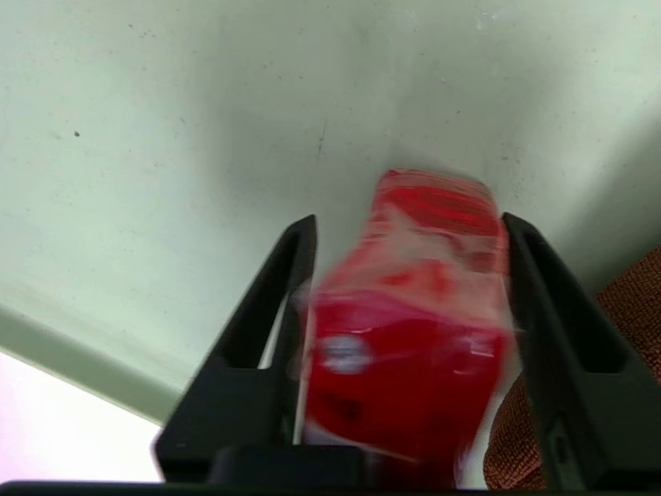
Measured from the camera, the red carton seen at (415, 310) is 7 centimeters away.
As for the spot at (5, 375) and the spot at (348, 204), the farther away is the spot at (5, 375).
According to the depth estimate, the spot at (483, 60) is 13 centimeters from the camera.
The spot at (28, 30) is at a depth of 14 centimeters.
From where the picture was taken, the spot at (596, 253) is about 14 centimeters away.
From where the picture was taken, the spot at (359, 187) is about 14 centimeters away.
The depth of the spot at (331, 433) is 8 centimeters.
